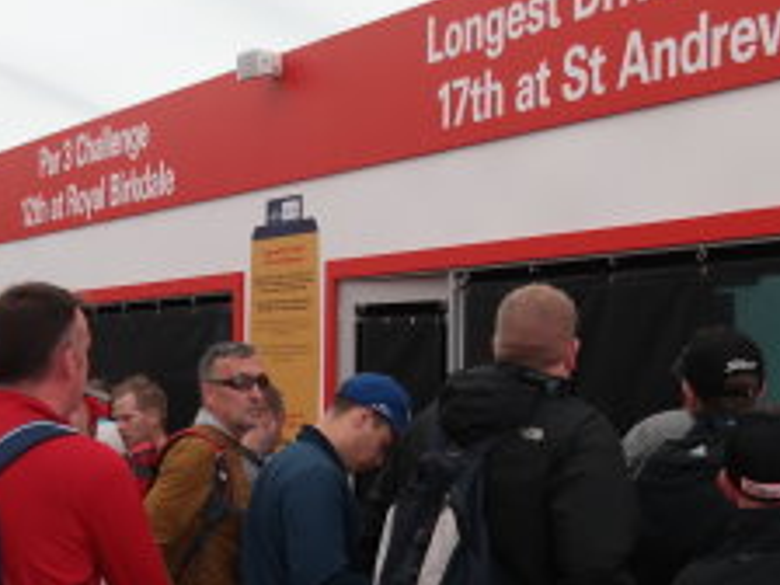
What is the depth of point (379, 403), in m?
4.527
